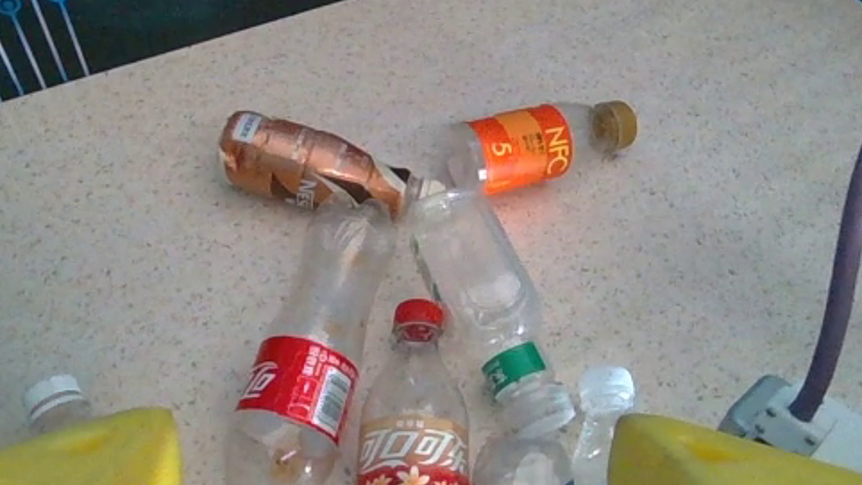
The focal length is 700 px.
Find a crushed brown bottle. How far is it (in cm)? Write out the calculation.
Pixel: (303, 160)
Endpoints: (219, 141), (416, 200)
Size in the image = √((416 − 219)² + (200 − 141)²) = 206 px
Real size ≈ 14.6 cm
Depth = focal length × real size ÷ size in the image = 700 × 14.6 ÷ 206 = 49.6 cm
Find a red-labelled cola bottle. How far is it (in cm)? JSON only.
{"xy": [297, 392], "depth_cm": 37.5}
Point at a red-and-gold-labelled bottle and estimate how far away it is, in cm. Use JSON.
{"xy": [415, 455], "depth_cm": 36.0}
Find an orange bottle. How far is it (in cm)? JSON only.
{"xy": [535, 151], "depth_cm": 50.9}
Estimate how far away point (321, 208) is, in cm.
47.9
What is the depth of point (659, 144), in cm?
59.1
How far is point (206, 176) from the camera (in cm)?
54.4
